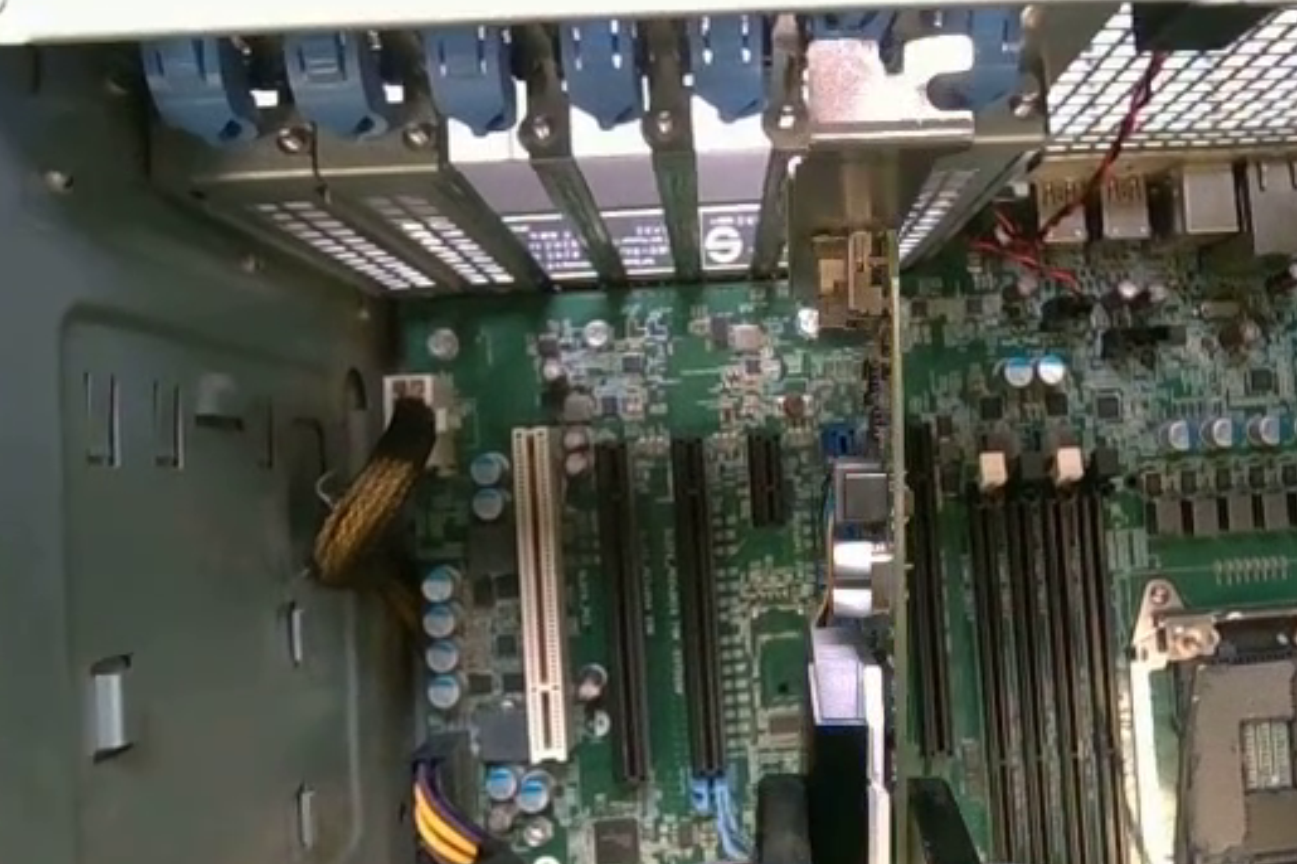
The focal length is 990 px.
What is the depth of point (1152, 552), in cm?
27.9
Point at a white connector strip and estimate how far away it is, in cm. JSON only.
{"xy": [532, 593], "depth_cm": 25.5}
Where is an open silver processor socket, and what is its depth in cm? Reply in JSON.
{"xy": [1255, 756], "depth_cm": 27.7}
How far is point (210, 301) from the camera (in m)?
0.180
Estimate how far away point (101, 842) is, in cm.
14.0
